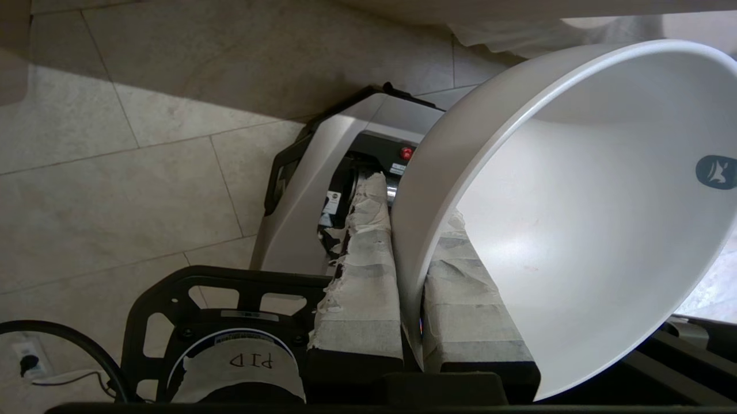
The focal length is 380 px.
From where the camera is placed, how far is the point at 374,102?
85.5 centimetres

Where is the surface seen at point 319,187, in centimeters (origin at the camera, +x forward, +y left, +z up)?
(89.7, 11.9, 5.8)

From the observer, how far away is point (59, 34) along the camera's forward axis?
2.759ft

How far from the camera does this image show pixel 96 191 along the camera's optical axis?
1001 millimetres

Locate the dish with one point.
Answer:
[581,213]

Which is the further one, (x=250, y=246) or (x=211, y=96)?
(x=250, y=246)

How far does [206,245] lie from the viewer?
1.140 metres

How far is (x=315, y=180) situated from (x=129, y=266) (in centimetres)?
67.1

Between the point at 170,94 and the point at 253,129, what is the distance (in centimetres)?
21.5

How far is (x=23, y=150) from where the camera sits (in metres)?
0.921

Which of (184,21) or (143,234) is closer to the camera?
(184,21)

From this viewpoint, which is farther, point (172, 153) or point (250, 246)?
point (250, 246)

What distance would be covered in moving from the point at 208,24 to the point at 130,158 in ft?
1.335

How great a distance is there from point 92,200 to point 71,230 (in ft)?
0.369

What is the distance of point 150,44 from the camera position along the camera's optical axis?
89.1 cm

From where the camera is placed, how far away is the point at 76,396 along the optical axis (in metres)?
1.216

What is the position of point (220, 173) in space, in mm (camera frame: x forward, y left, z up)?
(1061, 422, 108)

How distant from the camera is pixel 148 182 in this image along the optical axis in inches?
40.29
